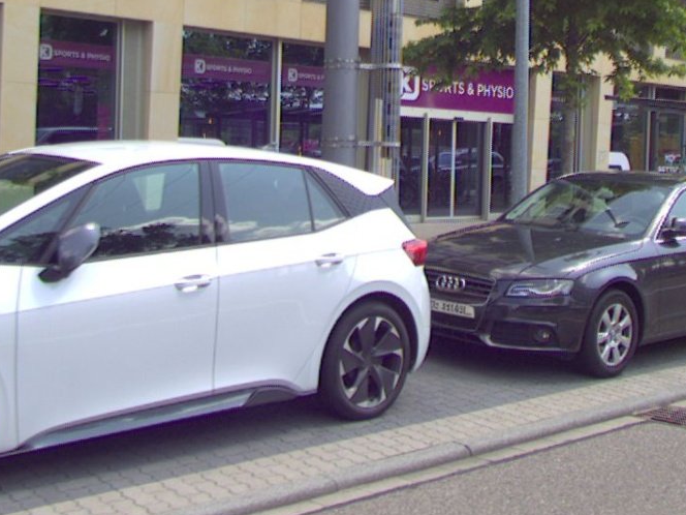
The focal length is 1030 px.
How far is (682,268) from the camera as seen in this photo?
8.09m

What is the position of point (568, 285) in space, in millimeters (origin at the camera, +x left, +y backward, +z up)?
(-1580, -7347, -184)

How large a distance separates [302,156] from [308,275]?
693 millimetres

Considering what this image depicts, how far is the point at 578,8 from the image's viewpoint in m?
14.6

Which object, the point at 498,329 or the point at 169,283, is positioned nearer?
the point at 169,283

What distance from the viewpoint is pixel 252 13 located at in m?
18.4

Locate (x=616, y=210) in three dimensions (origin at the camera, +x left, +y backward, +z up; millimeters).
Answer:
(-2544, -9732, 436)

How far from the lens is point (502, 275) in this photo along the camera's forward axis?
7.50 metres

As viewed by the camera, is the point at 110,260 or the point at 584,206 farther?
the point at 584,206

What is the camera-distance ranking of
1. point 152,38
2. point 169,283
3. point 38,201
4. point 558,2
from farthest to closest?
point 152,38 → point 558,2 → point 169,283 → point 38,201

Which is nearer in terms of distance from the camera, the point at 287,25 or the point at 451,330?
the point at 451,330

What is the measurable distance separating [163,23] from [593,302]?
459 inches

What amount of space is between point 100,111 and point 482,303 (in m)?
11.2

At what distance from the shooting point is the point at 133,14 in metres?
16.7

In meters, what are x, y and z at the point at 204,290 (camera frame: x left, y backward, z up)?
(0.71, -5.23, -0.16)

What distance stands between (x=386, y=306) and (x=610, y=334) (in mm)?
2145

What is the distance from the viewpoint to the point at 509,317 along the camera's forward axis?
24.3 ft

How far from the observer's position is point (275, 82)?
19.3 metres

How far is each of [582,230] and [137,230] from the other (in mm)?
3818

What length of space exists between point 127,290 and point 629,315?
13.9 feet

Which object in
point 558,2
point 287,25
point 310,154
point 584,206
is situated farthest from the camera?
point 287,25

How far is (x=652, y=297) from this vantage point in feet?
26.0

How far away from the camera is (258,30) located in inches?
729
